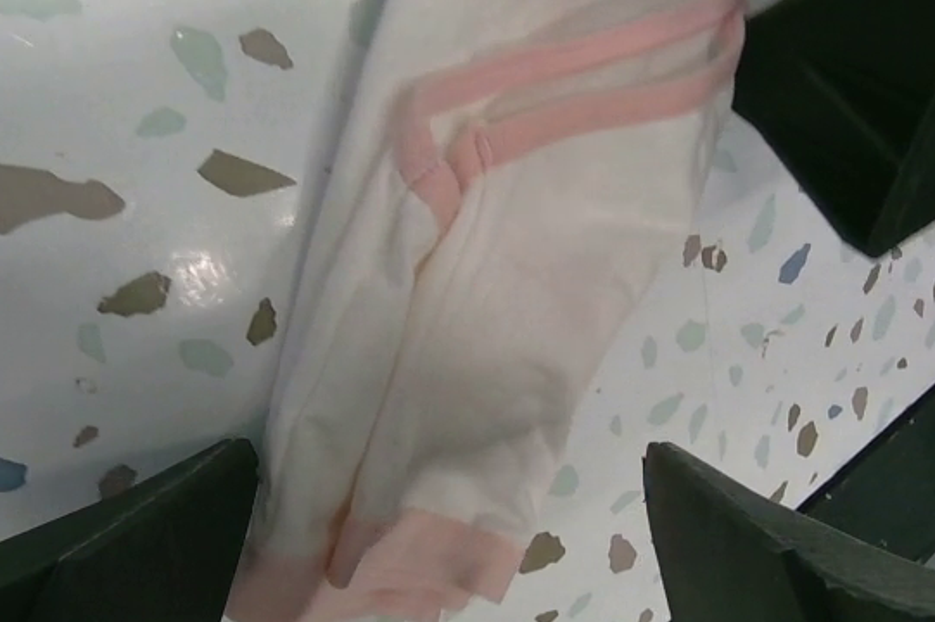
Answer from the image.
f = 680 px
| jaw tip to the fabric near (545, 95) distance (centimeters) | 8.5 |
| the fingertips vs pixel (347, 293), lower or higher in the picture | lower |
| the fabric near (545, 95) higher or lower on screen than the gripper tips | higher |
